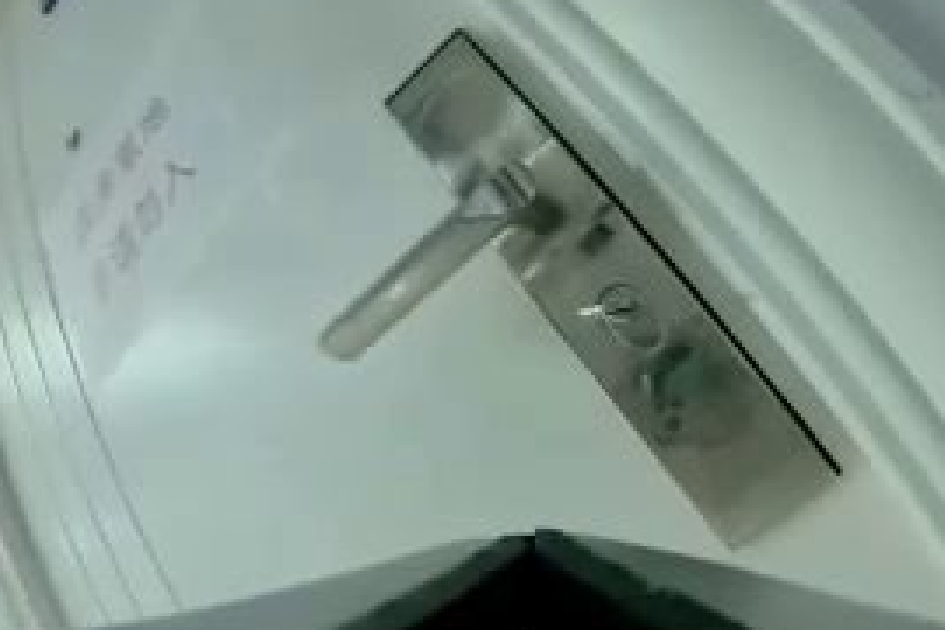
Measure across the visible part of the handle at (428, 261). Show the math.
True span: about 12.1 cm
Opposite edges: (324, 343), (525, 185)
Apparent span = sqrt((525 - 324)^2 + (343 - 185)^2) = 256 px
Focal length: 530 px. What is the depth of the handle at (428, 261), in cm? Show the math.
Depth = focal length * true span / apparent span = 530 * 12.1 / 256 = 25.1 cm
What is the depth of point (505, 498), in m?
0.29
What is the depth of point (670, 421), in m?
0.25
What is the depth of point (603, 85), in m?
0.25
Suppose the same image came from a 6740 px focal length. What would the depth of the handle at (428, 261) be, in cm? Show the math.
Depth = focal length * true span / apparent span = 6740 * 12.1 / 256 = 318.6 cm
